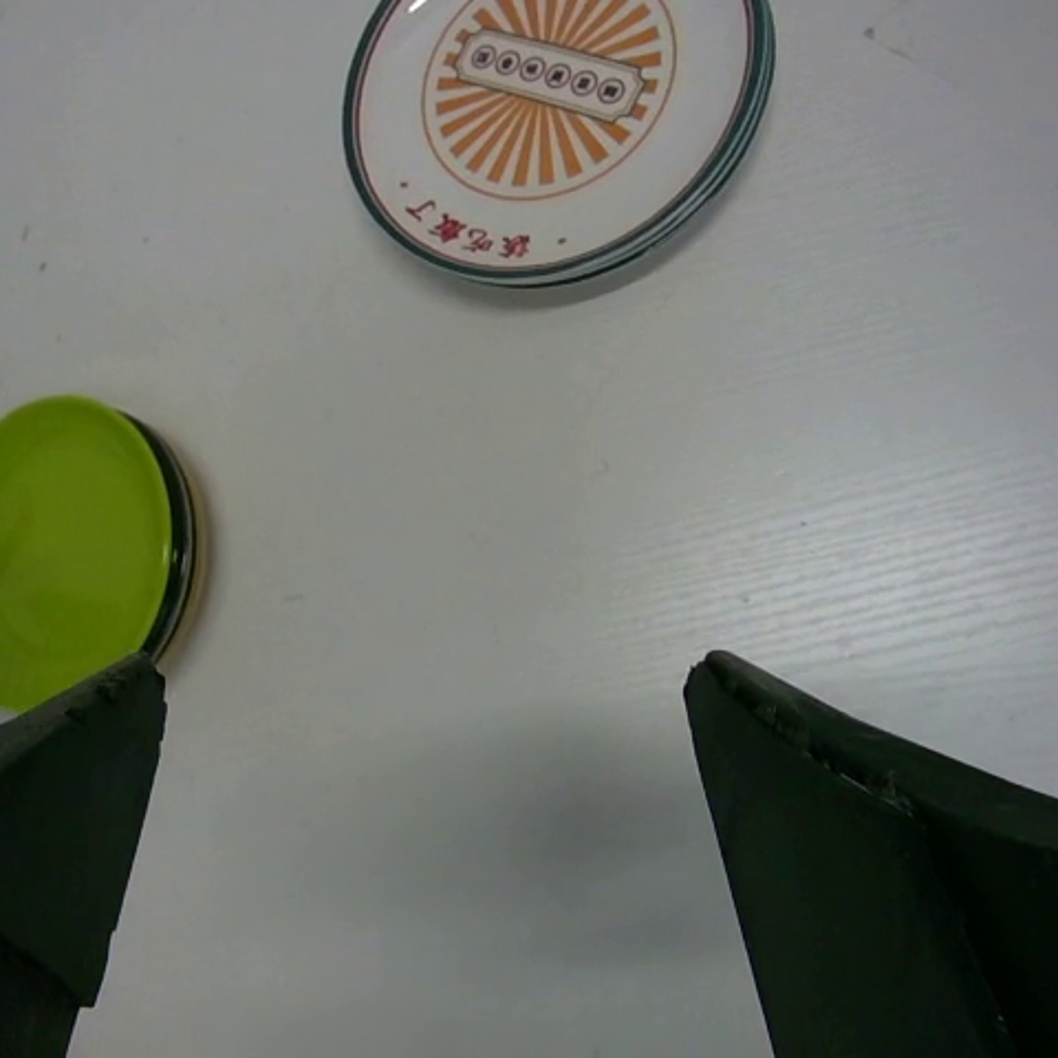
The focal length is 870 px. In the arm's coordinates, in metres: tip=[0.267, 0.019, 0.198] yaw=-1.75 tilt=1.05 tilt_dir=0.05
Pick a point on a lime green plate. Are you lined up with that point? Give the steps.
Lime green plate: pixel (54, 538)
Spot straight below the gripper: (626, 676)
Offset right in the picture ≈ -0.274 m
Offset up in the picture ≈ 0.070 m
Picture right, in the arm's axes = (cos(yaw), sin(yaw)) = (cos(-1.75), sin(-1.75)) = (-0.178, -0.984)
Picture up, in the arm's axes = (-sin(yaw), cos(yaw)) = (0.984, -0.178)
Move = offset right × picture right + offset up × picture up = -0.274 × (-0.178, -0.984) + 0.070 × (0.984, -0.178) = (0.118, 0.257) m
Target = tip + move = (0.267, 0.019) + (0.118, 0.257) = (0.385, 0.276) m
Length of the move = √(0.118² + 0.257²) = 0.283 m
Lined up (within 0.02 m)? 0.283 ≥ 0.02, so no
